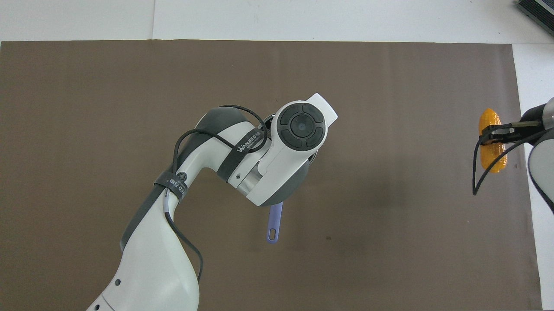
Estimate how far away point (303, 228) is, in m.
0.852
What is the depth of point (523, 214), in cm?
86.0
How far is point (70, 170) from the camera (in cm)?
86.0
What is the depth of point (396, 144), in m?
0.890
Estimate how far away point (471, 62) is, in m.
0.927
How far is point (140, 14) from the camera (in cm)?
94.1
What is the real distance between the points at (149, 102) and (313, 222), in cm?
60.6
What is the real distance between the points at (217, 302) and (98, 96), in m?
0.701
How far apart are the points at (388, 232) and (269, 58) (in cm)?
63.1
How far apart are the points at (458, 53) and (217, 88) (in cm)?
75.8
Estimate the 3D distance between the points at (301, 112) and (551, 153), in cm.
30.6
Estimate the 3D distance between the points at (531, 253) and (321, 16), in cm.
94.3
